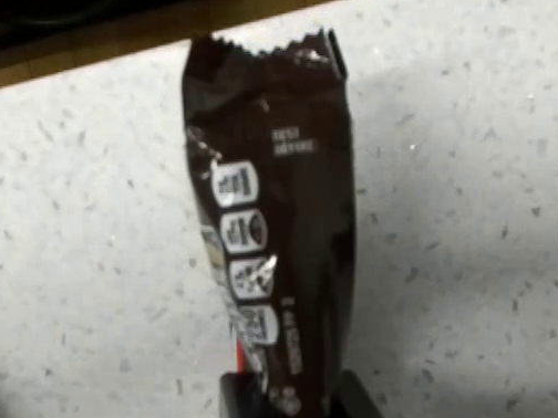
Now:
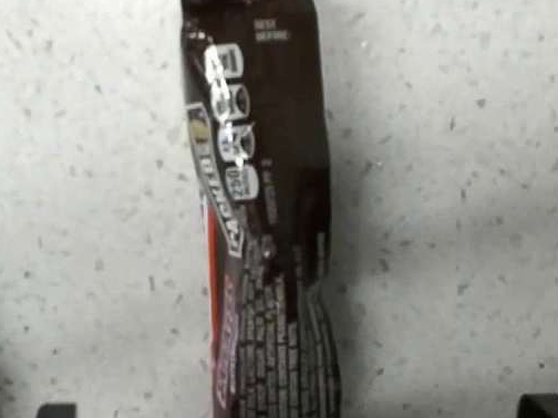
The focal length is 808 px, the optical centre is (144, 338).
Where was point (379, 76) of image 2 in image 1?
[427, 180]
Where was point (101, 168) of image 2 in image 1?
[130, 265]
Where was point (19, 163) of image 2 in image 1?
[45, 257]
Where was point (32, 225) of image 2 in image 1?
[56, 321]
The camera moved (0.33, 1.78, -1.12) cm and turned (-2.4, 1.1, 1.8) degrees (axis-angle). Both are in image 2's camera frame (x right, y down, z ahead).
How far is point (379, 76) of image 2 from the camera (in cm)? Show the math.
Same point in image 1: (427, 180)
Lens distortion: small
With the camera's turn undone = (427, 180) rotated by (2.4, -1.1, -1.8) degrees = (407, 137)
Disparity in y = 137 - 76 = 61 px
Pixels from centre = 137 - 338 = -201 px
Depth = (focal length * move down - pixels from centre * move ahead) / disparity = (808 * 1.78 - (-201) * (-1.12)) / 61 = (1438.24 - 225.12) / 61 = 1213.12 / 61 = 19.9 cm
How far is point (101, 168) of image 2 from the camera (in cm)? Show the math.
Same point in image 1: (130, 265)
Lens distortion: small
With the camera's turn undone = (130, 265) rotated by (2.4, -1.1, -1.8) degrees = (112, 231)
Disparity in y = 231 - 168 = 63 px
Pixels from centre = 231 - 338 = -107 px
Depth = (focal length * move down - pixels from centre * move ahead) / disparity = (808 * 1.78 - (-107) * (-1.12)) / 63 = (1438.24 - 119.84) / 63 = 1318.4 / 63 = 20.9 cm
